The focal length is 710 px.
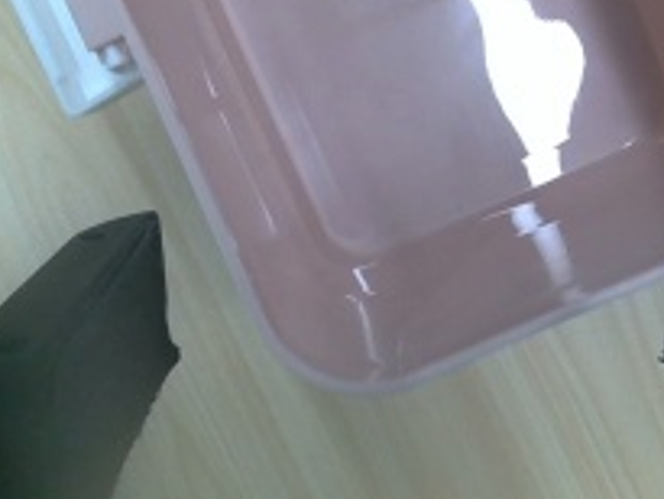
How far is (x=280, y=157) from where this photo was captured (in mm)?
275

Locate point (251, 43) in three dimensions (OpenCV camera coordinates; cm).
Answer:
(-3.1, -7.9, 26.8)

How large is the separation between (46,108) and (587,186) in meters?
0.212

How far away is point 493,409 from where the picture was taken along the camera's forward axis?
0.289 meters

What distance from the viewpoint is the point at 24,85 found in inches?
10.89

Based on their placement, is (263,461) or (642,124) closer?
(642,124)

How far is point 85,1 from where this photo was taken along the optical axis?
0.477ft

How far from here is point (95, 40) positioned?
0.147m

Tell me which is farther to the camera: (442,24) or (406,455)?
(406,455)

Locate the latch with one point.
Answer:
(50, 8)

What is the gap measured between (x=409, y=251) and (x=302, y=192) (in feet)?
0.157

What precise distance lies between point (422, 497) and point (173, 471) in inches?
4.12

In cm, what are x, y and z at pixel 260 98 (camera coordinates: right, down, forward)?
(-2.7, -5.9, 27.2)

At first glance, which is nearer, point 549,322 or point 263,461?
point 549,322

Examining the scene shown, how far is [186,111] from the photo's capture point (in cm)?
16.3

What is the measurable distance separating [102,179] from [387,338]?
0.154m

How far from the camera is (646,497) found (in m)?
0.293

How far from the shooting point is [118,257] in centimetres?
8.6
